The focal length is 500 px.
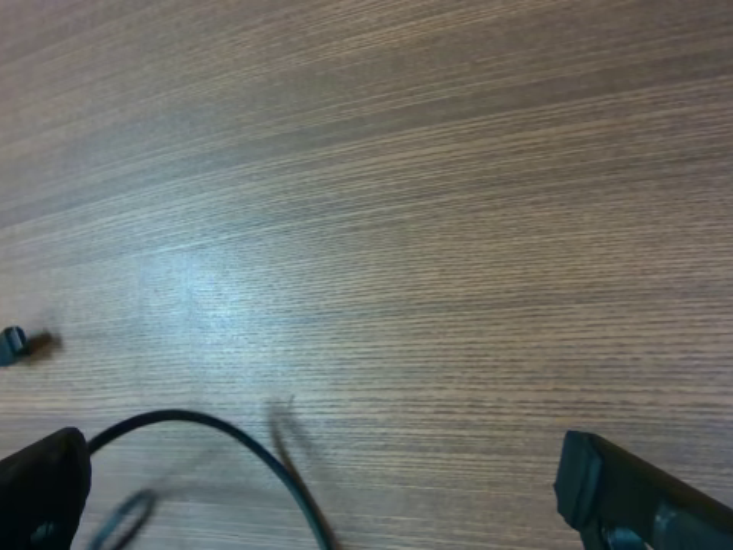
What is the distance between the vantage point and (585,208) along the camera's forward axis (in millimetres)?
241

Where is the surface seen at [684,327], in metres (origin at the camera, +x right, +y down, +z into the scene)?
(0.137, 0.023, 0.223)

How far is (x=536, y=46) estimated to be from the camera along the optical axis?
0.853 ft

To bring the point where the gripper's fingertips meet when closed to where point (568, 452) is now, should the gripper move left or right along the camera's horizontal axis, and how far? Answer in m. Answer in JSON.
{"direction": "right", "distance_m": 0.046}

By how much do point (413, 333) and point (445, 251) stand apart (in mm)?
45

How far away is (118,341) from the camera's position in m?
0.303

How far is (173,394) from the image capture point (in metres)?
0.286

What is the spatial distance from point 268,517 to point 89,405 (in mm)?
139

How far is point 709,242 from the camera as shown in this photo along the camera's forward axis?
8.88 inches

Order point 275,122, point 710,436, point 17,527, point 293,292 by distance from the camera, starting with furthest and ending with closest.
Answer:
point 275,122
point 293,292
point 710,436
point 17,527

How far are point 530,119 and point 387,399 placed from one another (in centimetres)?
15.9

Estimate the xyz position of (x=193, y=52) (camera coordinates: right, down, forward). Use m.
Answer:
(-0.117, -0.149, 0.323)

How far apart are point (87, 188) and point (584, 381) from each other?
32.7 centimetres

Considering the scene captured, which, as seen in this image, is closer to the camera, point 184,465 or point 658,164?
point 658,164

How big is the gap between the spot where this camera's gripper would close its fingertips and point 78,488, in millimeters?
47

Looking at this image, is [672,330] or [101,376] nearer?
[672,330]

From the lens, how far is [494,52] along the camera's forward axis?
266 millimetres

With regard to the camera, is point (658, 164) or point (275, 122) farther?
point (275, 122)

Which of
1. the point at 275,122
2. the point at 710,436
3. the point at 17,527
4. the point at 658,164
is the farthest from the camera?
the point at 275,122

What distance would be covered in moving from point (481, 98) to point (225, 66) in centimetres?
16.5

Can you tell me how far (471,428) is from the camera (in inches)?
9.42

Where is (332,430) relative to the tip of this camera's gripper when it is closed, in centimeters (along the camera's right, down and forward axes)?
(-1.1, 4.6, 16.3)

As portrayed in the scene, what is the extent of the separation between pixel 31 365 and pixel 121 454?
9.8 centimetres

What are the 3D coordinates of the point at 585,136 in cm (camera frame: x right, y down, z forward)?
(10.5, -6.7, 24.6)

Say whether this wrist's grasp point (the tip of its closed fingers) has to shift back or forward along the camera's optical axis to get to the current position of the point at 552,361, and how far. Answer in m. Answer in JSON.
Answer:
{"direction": "forward", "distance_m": 0.140}

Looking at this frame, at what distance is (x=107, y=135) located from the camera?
33.3 centimetres

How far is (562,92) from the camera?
253 mm
